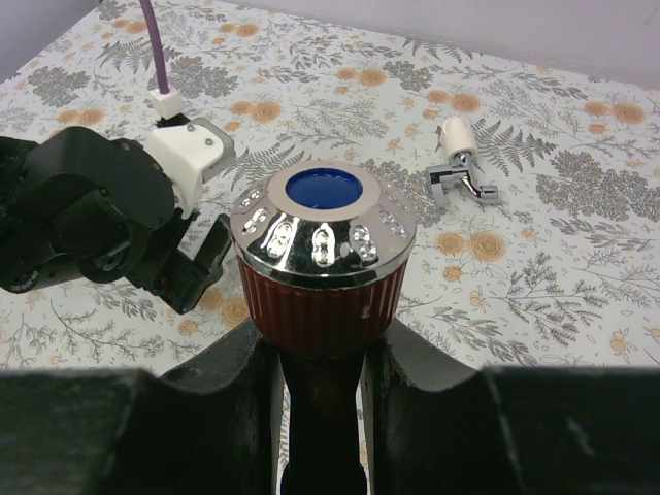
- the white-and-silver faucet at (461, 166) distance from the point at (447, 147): 3 cm
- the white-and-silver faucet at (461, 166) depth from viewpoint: 49 cm
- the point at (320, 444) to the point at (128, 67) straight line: 75 cm
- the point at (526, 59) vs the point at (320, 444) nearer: the point at (320, 444)
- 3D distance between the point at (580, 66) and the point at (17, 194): 70 cm
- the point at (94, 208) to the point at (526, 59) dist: 64 cm
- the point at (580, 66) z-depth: 59 cm
